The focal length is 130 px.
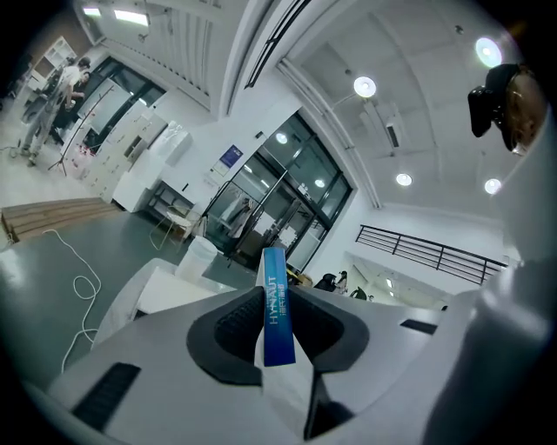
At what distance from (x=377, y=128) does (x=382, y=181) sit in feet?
7.454

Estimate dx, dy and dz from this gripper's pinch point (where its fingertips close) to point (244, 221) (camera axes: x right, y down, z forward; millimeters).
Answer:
(-606, -90, 2431)

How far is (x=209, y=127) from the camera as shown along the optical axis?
2.132 metres

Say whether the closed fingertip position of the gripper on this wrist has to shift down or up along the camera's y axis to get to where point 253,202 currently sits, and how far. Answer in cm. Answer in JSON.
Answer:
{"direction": "up", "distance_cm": 52.8}

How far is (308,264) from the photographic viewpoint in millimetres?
4084

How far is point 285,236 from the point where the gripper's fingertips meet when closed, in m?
3.646

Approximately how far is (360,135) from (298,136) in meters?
2.173

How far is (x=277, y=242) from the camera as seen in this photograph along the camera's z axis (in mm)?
3624

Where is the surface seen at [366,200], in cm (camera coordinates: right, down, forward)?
(376.7, -93.3, 470.1)

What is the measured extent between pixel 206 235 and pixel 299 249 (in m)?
2.737

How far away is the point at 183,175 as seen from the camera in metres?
2.114

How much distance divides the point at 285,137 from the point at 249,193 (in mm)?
1850

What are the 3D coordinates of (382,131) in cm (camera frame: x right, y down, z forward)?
(292.3, -248.8, 253.6)

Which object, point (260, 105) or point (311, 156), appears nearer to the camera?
point (260, 105)

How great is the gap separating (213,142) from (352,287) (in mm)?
6862

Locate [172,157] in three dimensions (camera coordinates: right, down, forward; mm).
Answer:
(-1759, -1134, 1803)

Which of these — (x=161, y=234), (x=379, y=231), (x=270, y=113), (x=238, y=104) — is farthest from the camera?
(x=379, y=231)

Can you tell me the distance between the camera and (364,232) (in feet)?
14.801

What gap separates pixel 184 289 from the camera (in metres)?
0.277

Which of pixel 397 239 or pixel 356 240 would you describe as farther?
pixel 356 240

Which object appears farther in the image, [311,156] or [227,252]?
[311,156]

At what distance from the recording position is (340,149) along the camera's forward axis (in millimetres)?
3648

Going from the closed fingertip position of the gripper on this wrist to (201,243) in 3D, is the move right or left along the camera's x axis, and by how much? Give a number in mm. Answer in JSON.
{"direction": "left", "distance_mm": 226}

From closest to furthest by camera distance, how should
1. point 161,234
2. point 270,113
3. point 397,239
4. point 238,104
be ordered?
point 161,234 → point 238,104 → point 270,113 → point 397,239

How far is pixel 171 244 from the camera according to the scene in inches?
69.75

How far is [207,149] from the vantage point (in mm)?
2221

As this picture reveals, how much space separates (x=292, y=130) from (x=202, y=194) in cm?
296.5
